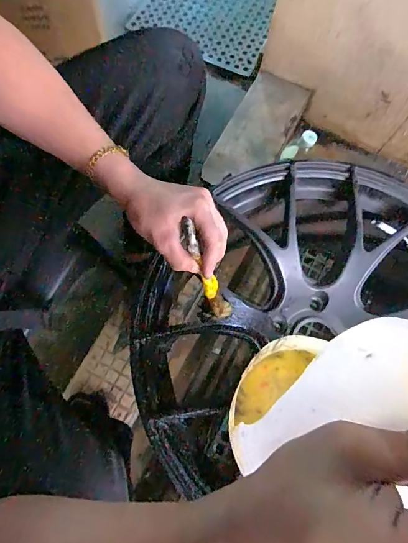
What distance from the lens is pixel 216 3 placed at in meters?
1.196

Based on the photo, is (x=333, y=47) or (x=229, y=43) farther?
(x=229, y=43)

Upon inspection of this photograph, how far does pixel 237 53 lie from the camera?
1133 millimetres

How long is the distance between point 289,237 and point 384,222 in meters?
0.176

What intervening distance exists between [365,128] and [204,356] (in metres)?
0.749

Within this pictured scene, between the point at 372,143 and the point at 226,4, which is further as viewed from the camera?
the point at 226,4

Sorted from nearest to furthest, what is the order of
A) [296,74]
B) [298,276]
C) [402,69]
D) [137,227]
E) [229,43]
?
1. [137,227]
2. [298,276]
3. [402,69]
4. [296,74]
5. [229,43]

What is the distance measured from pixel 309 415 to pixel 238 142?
0.818 metres

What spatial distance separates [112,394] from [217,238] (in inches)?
18.97

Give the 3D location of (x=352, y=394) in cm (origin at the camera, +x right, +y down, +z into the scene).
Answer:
(6.8, 5.7, 15.8)

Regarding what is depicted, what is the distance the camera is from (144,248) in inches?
28.36

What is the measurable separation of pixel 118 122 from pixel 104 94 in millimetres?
36

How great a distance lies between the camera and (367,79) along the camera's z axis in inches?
32.63

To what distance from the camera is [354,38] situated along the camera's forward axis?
0.769 meters

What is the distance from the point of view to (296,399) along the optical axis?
0.189m

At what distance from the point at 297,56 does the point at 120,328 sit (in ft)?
2.587

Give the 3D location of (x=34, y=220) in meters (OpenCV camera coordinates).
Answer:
(-0.226, -0.068, 0.459)

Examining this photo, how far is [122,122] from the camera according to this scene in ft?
1.531

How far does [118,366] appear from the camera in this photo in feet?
2.343

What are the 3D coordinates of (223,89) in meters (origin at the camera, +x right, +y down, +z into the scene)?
(0.064, -0.594, 1.122)

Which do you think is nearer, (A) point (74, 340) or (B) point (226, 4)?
(A) point (74, 340)

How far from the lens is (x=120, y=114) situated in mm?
461

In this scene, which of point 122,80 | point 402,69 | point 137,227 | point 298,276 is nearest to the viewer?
point 137,227
